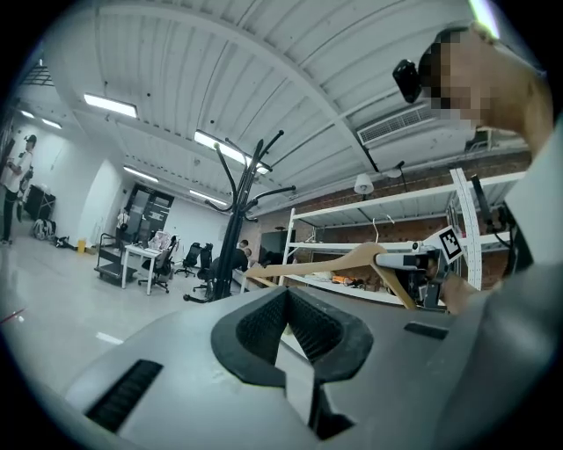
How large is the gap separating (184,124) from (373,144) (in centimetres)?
283.1

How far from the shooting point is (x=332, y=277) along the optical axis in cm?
156.9

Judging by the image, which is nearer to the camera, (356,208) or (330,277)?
(356,208)

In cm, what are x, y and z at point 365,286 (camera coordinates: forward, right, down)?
(102.0, 73.5, 56.6)

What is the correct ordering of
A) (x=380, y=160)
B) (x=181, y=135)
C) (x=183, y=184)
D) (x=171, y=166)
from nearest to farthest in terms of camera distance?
(x=380, y=160), (x=181, y=135), (x=171, y=166), (x=183, y=184)

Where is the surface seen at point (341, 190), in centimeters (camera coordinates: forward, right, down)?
(229.1, 106.8, -62.4)

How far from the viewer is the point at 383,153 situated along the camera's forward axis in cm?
129.7

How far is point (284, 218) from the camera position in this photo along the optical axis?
3372mm

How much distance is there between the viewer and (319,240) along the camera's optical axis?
89.71 inches

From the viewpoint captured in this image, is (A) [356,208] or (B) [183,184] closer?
(A) [356,208]

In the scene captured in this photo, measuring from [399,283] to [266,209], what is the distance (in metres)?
3.930

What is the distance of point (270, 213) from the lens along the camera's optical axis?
3.975 meters

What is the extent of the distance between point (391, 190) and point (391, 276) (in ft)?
6.418

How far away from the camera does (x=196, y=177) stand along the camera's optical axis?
331.1 cm

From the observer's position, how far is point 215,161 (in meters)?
2.269

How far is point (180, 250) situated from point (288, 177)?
2758 millimetres

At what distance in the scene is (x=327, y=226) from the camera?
2215mm

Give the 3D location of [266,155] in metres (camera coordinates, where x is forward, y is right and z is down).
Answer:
(2.200, -0.295, -1.232)

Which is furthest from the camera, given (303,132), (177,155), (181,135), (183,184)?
(183,184)

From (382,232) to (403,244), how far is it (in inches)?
28.64

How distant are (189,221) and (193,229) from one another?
377mm

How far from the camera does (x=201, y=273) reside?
2.724 meters

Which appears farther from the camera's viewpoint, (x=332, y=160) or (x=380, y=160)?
(x=332, y=160)
